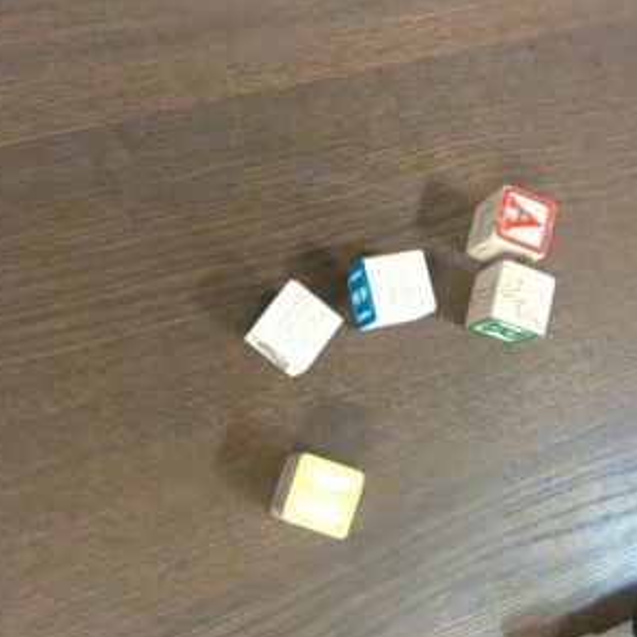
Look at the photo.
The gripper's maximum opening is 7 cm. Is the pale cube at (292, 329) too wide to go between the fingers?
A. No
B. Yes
A
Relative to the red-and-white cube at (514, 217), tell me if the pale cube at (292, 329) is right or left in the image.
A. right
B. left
B
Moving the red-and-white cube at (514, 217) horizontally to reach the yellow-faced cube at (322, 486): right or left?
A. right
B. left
B
